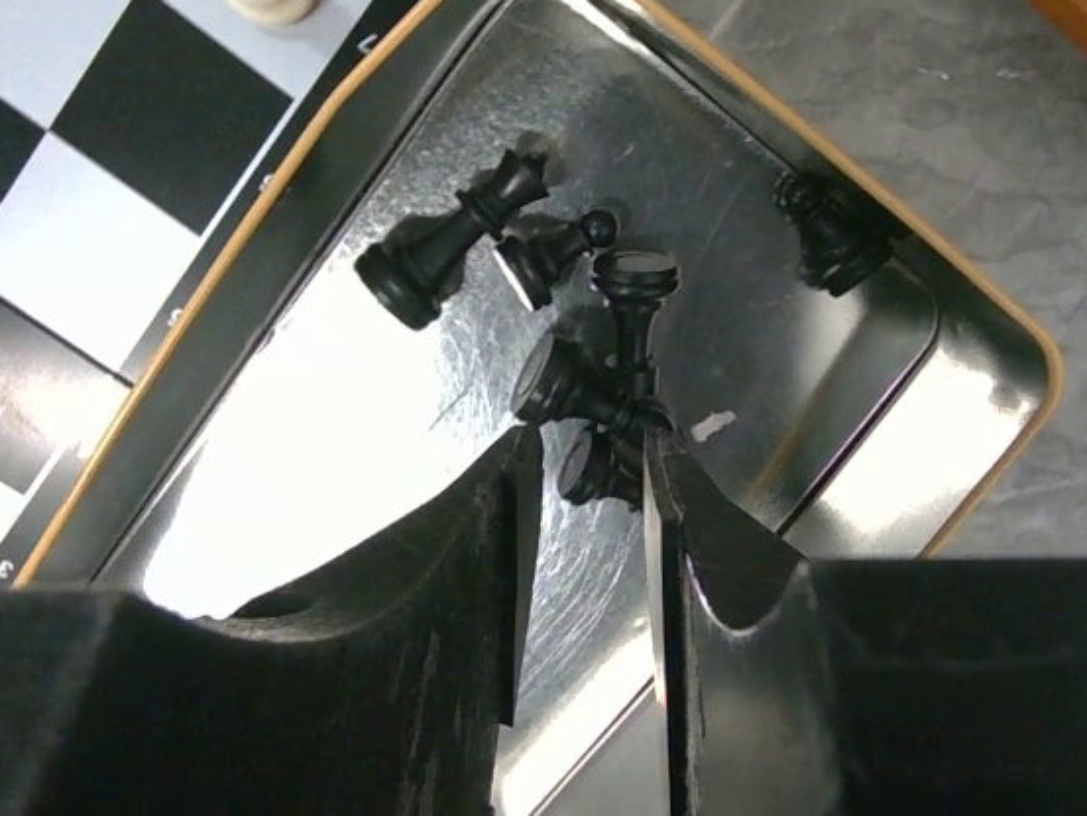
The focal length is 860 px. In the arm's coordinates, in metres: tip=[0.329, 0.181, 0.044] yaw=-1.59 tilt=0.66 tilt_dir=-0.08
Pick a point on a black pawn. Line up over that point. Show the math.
Black pawn: at (537, 256)
Spot straight below the gripper: (591, 408)
Error right in the picture: about -0.010 m
Error up in the picture: about 0.031 m
Picture right, in the arm's axes = (cos(yaw), sin(yaw)) = (cos(-1.59), sin(-1.59)) = (-0.019, -1.000)
Picture up, in the arm's axes = (-sin(yaw), cos(yaw)) = (1.000, -0.019)
Move = error right * picture right + error up * picture up = -0.010 * (-0.019, -1.000) + 0.031 * (1.000, -0.019) = (0.031, 0.009) m
Goal = tip + move = (0.329, 0.181) + (0.031, 0.009) = (0.360, 0.190) m
Distance to move = sqrt(0.031^2 + 0.009^2) = 0.032 m
Already lined up (within 0.02 m)? 0.032 >= 0.02, so no
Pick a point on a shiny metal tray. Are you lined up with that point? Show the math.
Shiny metal tray: at (883, 384)
Spot straight below the gripper: (591, 408)
Error right in the picture: about 0.064 m
Error up in the picture: about 0.000 m
Picture right, in the arm's axes = (cos(yaw), sin(yaw)) = (cos(-1.59), sin(-1.59)) = (-0.019, -1.000)
Picture up, in the arm's axes = (-sin(yaw), cos(yaw)) = (1.000, -0.019)
Move = error right * picture right + error up * picture up = 0.064 * (-0.019, -1.000) + 0.000 * (1.000, -0.019) = (-0.001, -0.064) m
Goal = tip + move = (0.329, 0.181) + (-0.001, -0.064) = (0.328, 0.117) m
Distance to move = sqrt((-0.001)^2 + (-0.064)^2) = 0.064 m
Lined up (within 0.02 m)? 0.064 >= 0.02, so no
